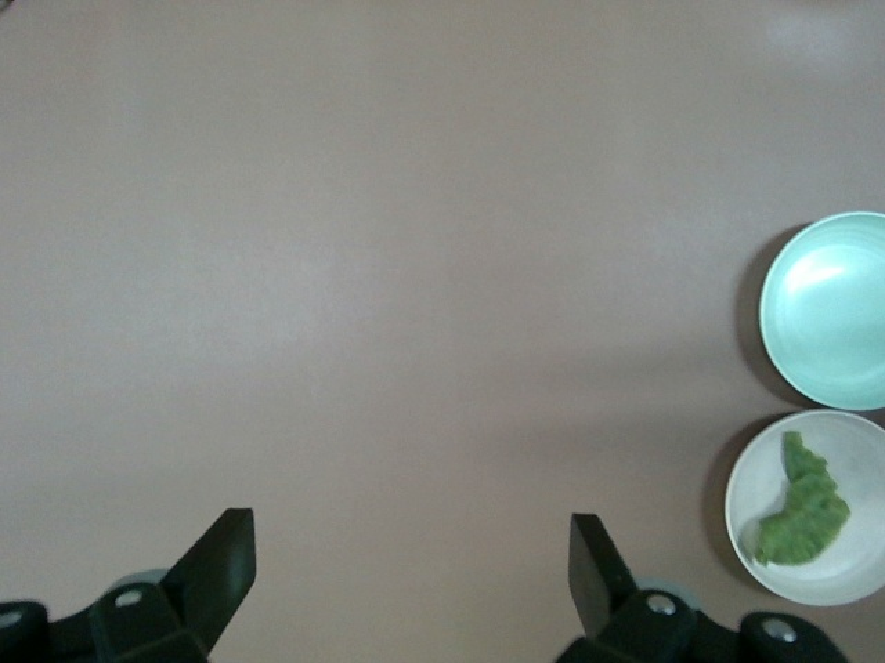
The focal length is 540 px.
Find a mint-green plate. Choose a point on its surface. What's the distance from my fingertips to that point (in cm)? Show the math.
Where the fingertips would meet: at (413, 539), depth ≈ 16.4 cm
Mint-green plate: at (822, 307), depth ≈ 55.0 cm
Forward = object depth − fingertip depth = 55.0 − 16.4 = 38.6 cm
Right of the fingertips ≈ 39.9 cm
Down from the fingertips ≈ -9.3 cm
Total distance = √(forward² + right² + down²) = √(38.6² + 39.9² + (-9.3)²) = 56.3 cm
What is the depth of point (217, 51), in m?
0.54
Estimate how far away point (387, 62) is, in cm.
54.2
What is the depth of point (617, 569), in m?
0.12
